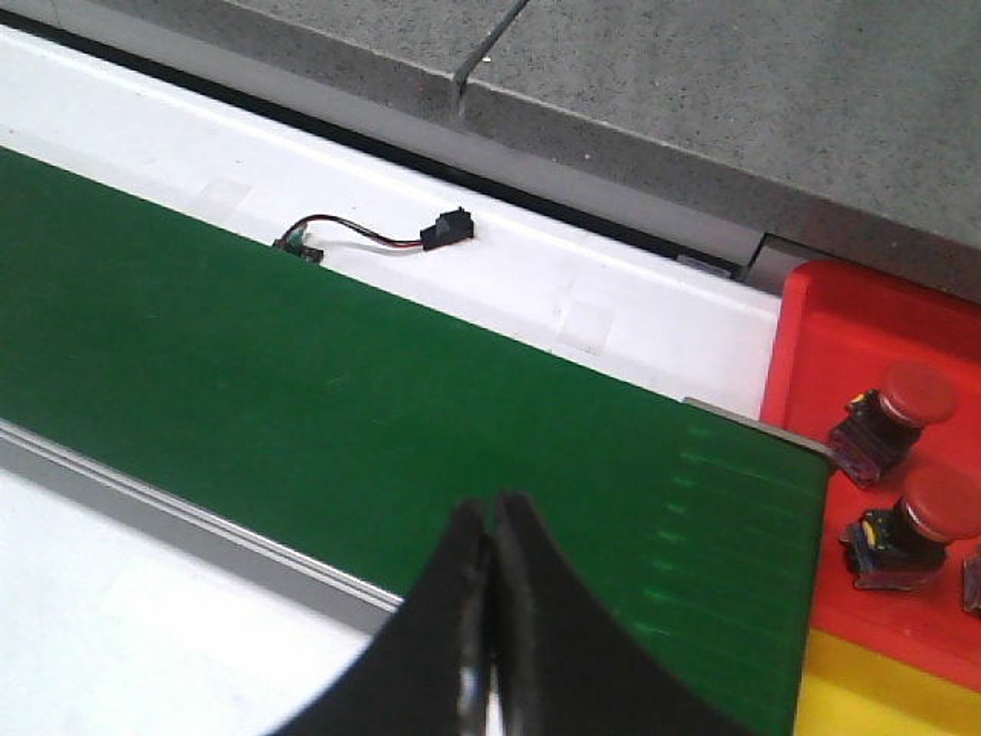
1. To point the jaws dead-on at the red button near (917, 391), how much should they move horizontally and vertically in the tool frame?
right 218 mm, then down 87 mm
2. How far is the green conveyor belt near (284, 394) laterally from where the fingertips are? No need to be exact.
left 103 mm
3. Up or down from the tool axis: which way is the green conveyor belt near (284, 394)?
down
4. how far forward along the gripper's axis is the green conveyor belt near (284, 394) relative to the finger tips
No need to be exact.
239 mm
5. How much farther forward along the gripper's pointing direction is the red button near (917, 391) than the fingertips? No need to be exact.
265 mm
